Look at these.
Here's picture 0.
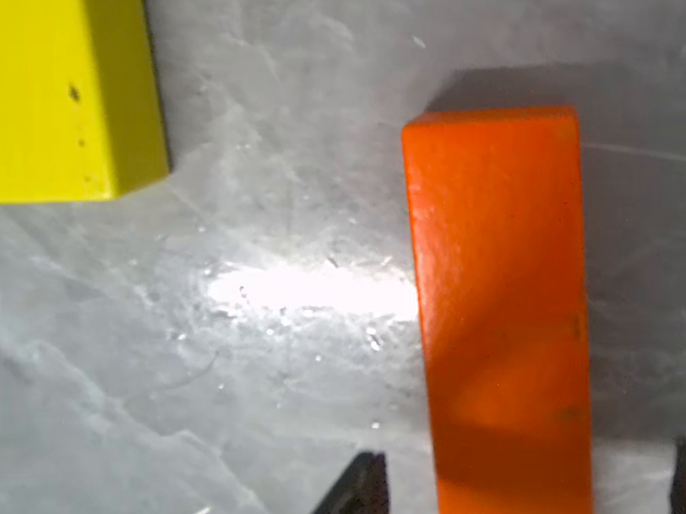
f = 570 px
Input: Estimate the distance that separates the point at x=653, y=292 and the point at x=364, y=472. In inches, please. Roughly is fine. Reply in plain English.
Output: Straight-line distance, the point at x=653, y=292 to the point at x=364, y=472: 2 in.
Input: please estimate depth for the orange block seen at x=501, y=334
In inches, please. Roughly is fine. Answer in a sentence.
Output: In camera coordinates, the orange block seen at x=501, y=334 has a depth of 4 in.
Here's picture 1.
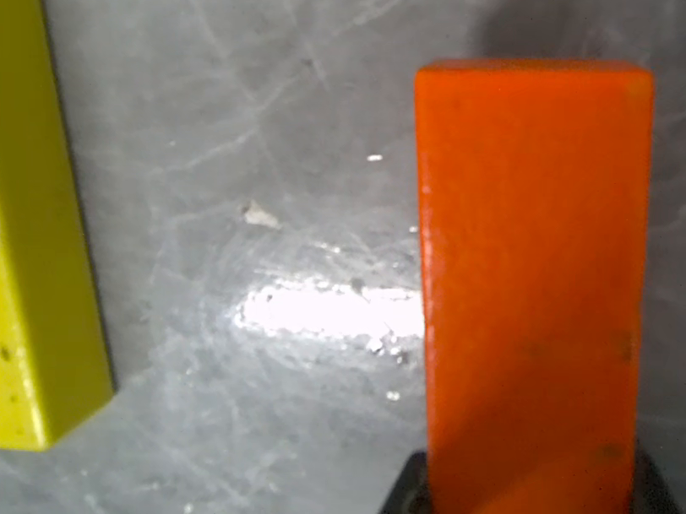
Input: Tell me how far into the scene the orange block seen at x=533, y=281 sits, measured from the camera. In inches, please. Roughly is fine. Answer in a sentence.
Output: The camera is separated from the orange block seen at x=533, y=281 by 3 in.
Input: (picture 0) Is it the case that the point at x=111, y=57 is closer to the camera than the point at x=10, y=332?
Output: Yes.
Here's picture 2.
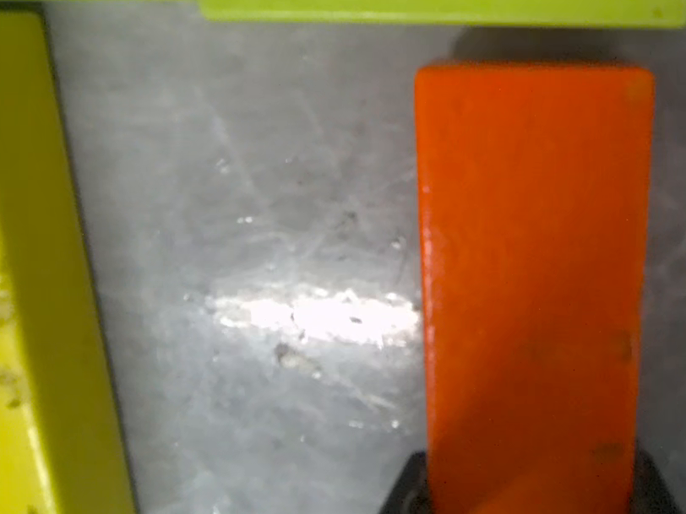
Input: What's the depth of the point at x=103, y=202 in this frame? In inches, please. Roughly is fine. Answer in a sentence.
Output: The depth at the point at x=103, y=202 is 4 in.
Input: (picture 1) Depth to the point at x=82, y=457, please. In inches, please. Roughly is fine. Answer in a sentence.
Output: The point at x=82, y=457 appears at a camera distance of 5 in.
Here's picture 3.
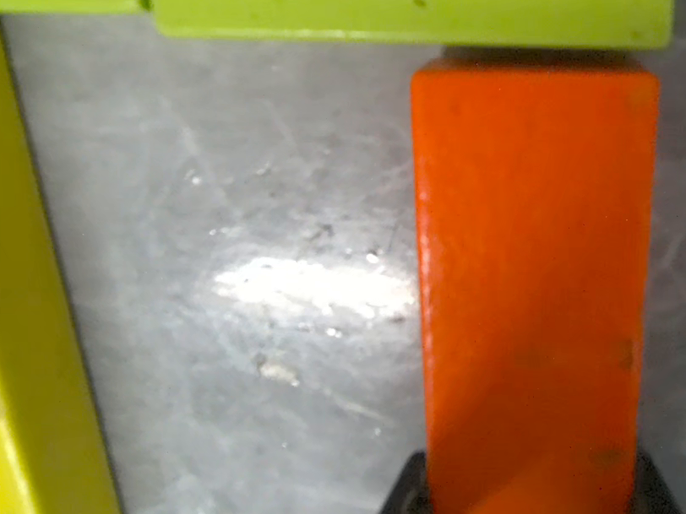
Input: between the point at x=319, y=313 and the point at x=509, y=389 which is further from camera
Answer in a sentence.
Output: Between the point at x=509, y=389 and the point at x=319, y=313, the one that lies farther from the camera is the point at x=319, y=313.
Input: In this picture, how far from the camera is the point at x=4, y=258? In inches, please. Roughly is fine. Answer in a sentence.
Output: Relative to the camera, the point at x=4, y=258 sits at a depth of 4 in.
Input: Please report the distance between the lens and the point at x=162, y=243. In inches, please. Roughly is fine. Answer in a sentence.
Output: From the lens, the point at x=162, y=243 is about 4 in away.
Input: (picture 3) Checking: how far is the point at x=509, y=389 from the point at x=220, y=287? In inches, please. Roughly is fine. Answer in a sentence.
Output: The segment joining the point at x=509, y=389 and the point at x=220, y=287 has a length of 2 in.
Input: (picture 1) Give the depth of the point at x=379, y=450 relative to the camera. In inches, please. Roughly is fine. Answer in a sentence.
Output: Seen from the camera, the point at x=379, y=450 lies at a depth of 4 in.
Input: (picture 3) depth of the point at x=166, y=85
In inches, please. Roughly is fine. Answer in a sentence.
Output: Along the camera's viewing axis, the point at x=166, y=85 is 4 in out.
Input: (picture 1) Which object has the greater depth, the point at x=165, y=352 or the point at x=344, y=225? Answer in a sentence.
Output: Given the point at x=165, y=352 and the point at x=344, y=225, the farther one from the lens is the point at x=165, y=352.
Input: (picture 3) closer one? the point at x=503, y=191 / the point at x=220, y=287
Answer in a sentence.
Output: Between the point at x=503, y=191 and the point at x=220, y=287, the one more in the foreground is the point at x=503, y=191.
